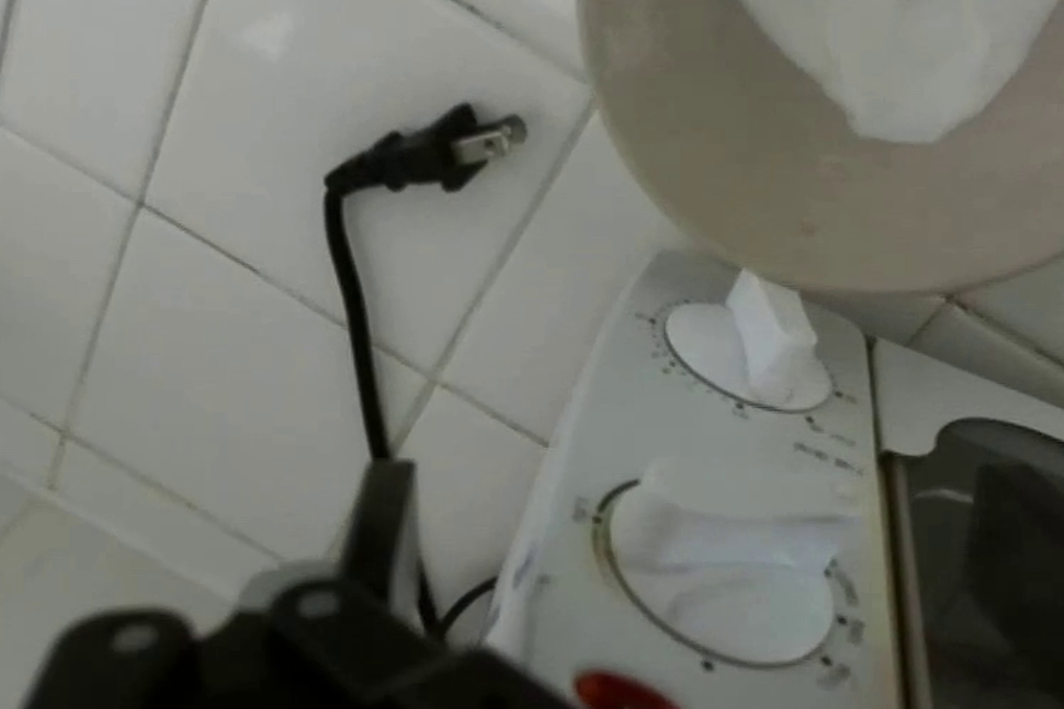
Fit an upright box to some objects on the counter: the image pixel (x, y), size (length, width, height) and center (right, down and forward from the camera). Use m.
black power plug: [451, 151], [0.059, 0.018, 0.023], [-0.031, -0.058, 0.292] m

